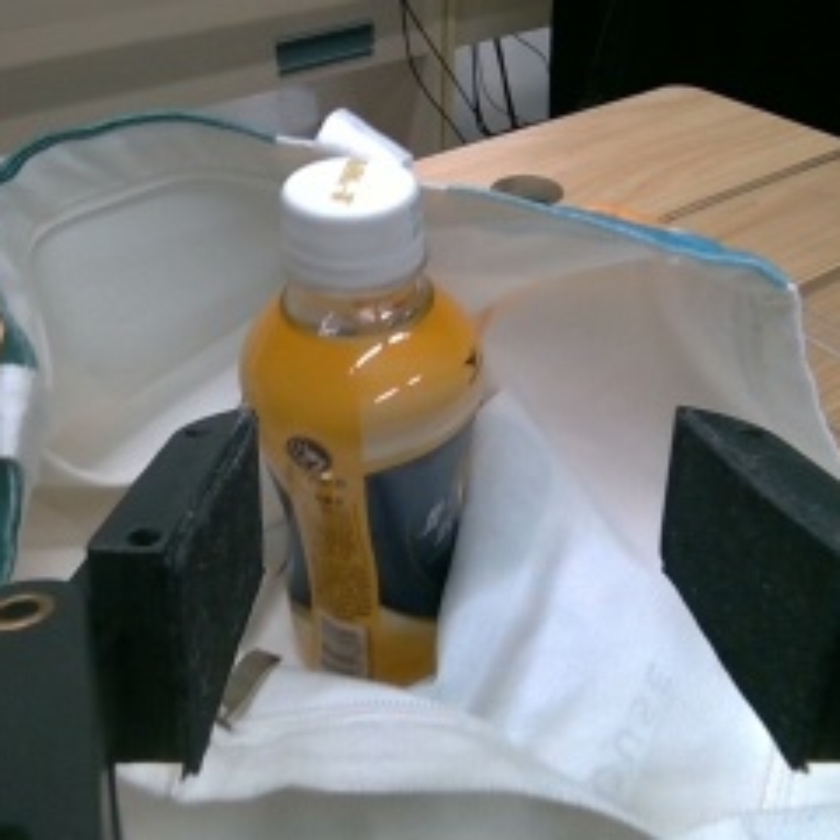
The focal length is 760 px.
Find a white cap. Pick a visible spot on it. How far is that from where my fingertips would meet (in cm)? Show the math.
Where the fingertips would meet: pixel (451, 470), depth: about 11.4 cm
White cap: pixel (351, 201), depth: about 15.2 cm
Ahead = object depth - fingertip depth = 15.2 - 11.4 = 3.8 cm
Right of the fingertips: about -1.7 cm
Down from the fingertips: about -5.1 cm
Total distance = sqrt(ahead^2 + right^2 + down^2) = sqrt(3.8^2 + (-1.7)^2 + (-5.1)^2) = 6.6 cm
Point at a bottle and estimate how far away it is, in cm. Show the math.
Location: (362, 383)
Edges: (246, 399), (467, 434)
Span in the image = sqrt((467 - 246)^2 + (434 - 399)^2) = 224 px
Actual span: about 5.3 cm
Distance from the camera = focal length * actual span / span in the image = 760 * 5.3 / 224 = 18.0 cm
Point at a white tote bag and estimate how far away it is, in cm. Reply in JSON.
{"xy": [579, 733], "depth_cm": 21.3}
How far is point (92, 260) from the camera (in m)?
0.235
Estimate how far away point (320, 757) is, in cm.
16.2
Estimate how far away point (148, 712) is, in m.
0.073
